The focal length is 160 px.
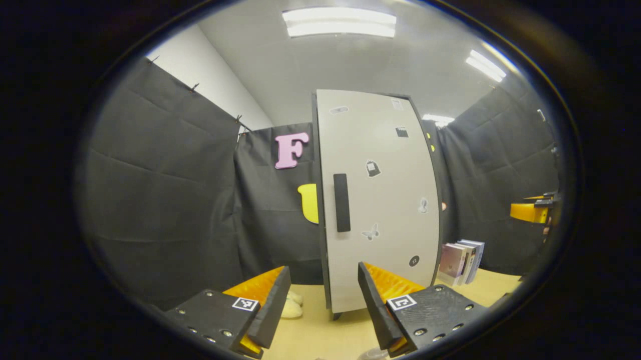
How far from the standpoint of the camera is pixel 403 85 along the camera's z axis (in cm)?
186.7

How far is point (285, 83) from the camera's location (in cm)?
207.6

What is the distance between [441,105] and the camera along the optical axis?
201.6cm

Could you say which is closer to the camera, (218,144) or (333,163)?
(333,163)

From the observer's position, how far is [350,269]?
1.307ft

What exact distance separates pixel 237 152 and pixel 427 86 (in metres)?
2.908

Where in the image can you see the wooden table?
(320, 334)

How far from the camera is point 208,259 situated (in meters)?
0.681

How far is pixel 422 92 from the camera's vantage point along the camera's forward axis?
6.116 feet

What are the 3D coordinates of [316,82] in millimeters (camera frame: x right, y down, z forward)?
(-38, -1792, 2094)

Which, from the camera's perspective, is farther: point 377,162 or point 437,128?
point 437,128

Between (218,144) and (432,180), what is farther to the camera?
(218,144)

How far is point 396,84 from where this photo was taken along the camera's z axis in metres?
1.879

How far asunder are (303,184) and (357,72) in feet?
6.906

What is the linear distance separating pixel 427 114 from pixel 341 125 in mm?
3203

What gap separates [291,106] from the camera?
2726 mm

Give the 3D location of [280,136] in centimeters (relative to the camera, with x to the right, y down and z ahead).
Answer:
(-34.5, -45.9, 135.7)

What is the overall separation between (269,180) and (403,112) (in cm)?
102.2
